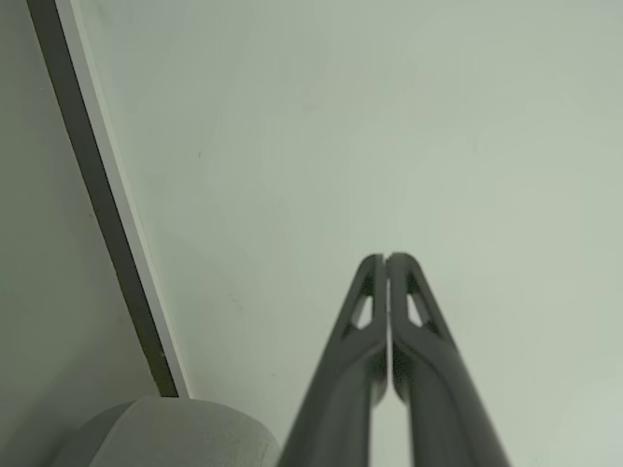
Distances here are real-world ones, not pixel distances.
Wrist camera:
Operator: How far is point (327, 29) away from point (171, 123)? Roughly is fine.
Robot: Roughly 28 cm in a straight line.
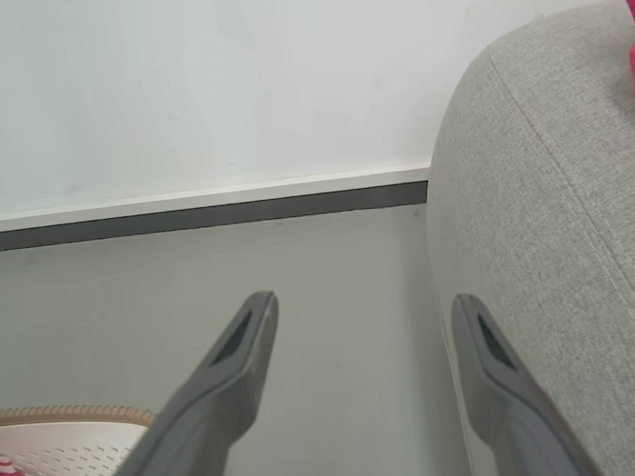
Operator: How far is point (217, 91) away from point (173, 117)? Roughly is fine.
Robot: Roughly 8 cm in a straight line.
